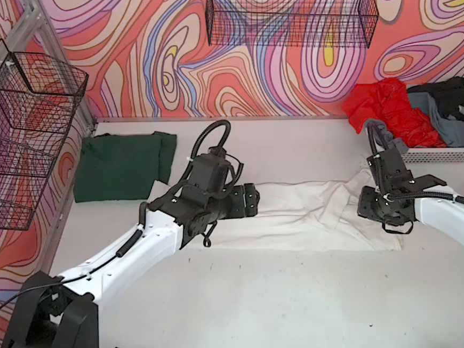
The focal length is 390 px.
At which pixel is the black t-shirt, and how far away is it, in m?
(460, 99), 1.136 m
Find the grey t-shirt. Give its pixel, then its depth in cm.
(453, 132), 107.6 cm
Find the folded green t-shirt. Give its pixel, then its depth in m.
(104, 171), 1.087 m
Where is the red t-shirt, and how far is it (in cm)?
(388, 102), 118.0 cm
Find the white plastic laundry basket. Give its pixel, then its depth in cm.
(432, 138), 109.4 cm
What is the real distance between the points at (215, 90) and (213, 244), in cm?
49.1
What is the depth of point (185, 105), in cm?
124.6
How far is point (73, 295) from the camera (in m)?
0.45
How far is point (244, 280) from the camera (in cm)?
92.4
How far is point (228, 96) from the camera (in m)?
1.23
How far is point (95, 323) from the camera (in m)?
0.44
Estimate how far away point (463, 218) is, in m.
0.56
